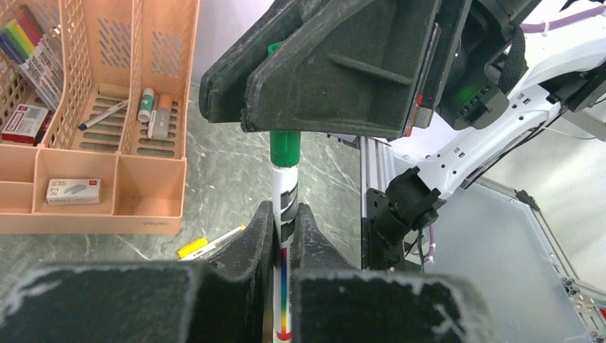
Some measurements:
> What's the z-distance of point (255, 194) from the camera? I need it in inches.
roughly 21.4 in
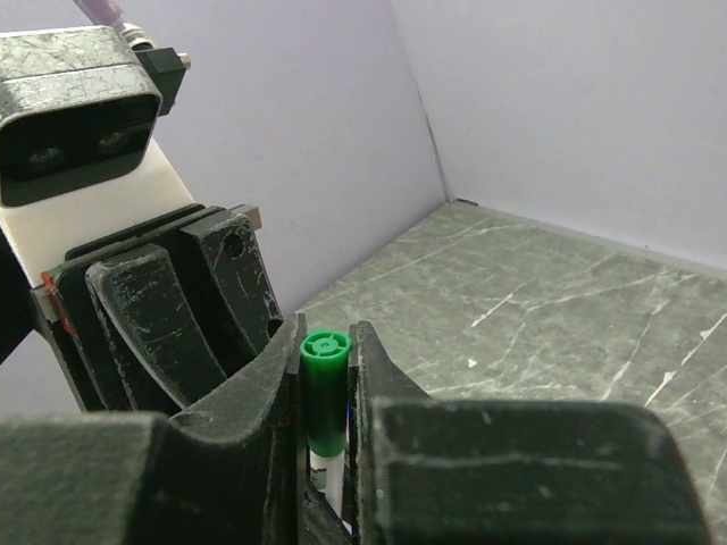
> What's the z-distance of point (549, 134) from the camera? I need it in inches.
roughly 27.8 in
